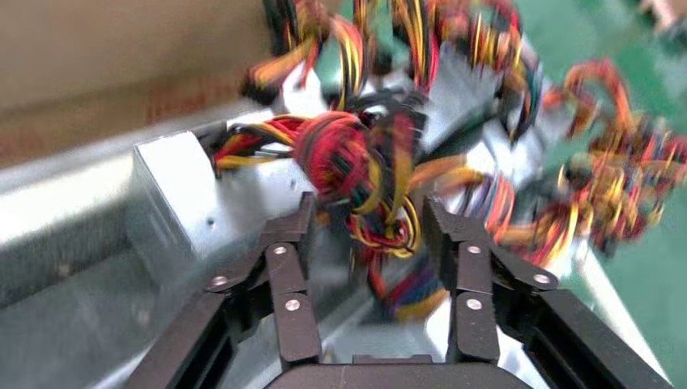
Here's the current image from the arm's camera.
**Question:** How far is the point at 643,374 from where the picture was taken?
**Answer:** 7 centimetres

